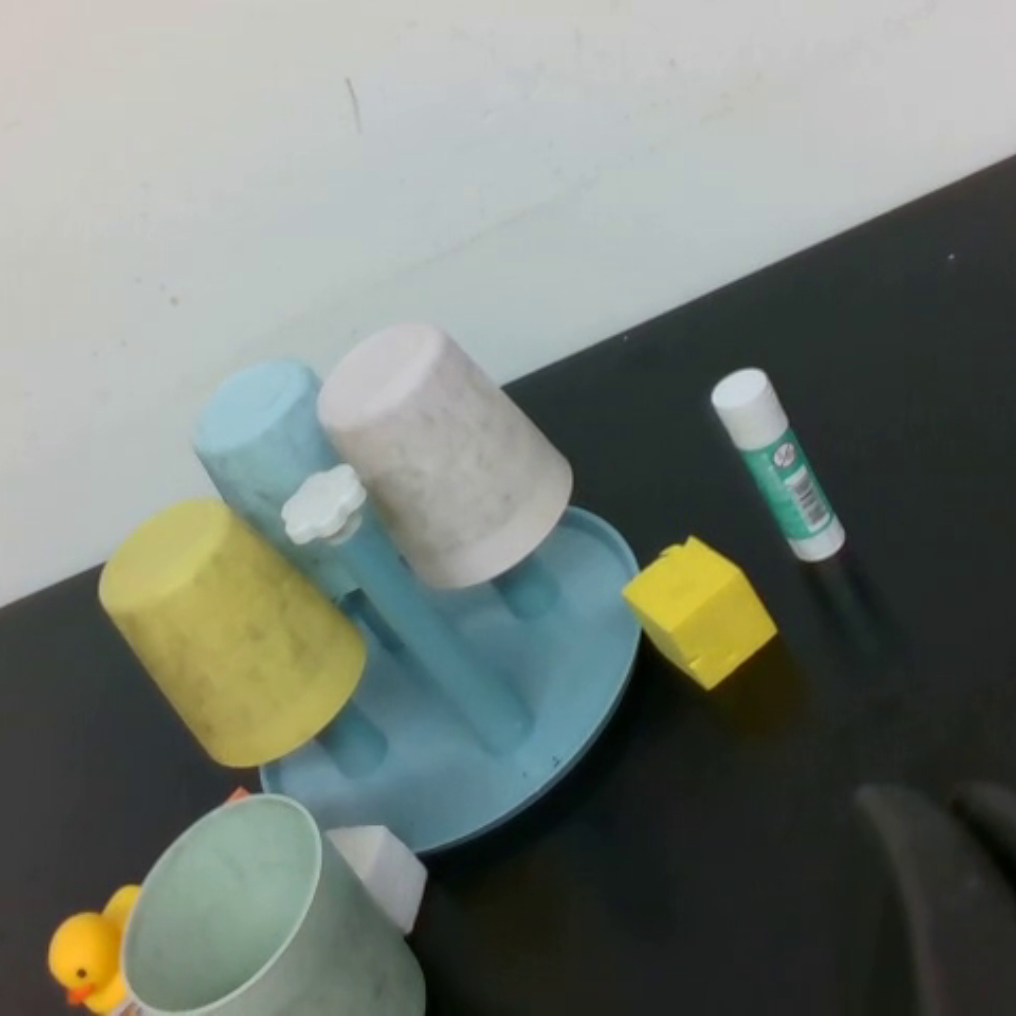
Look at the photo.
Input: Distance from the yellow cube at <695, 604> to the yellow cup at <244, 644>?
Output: approx 5.4 inches
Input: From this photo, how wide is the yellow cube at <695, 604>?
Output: I'd put it at 1.6 inches.
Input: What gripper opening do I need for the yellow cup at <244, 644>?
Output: Probably around 2.1 inches.
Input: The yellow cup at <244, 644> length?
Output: Somewhere around 3.2 inches.
